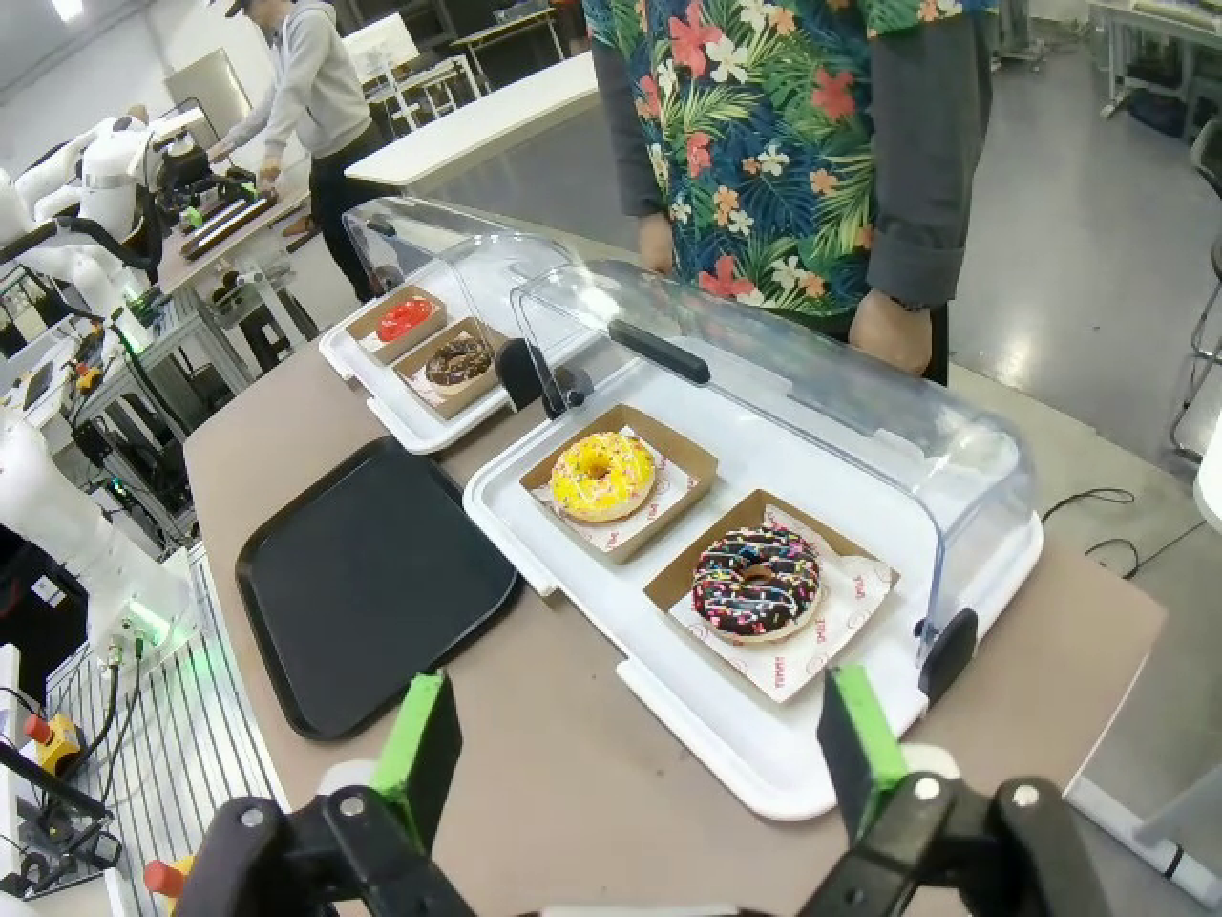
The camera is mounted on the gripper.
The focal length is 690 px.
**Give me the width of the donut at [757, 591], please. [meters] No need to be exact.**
Approx. 0.09 m.

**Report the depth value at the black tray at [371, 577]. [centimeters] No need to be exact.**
Approx. 65 cm.

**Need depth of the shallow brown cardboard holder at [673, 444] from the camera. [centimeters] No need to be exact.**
Approx. 62 cm.

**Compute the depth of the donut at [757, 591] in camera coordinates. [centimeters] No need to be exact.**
Approx. 47 cm.

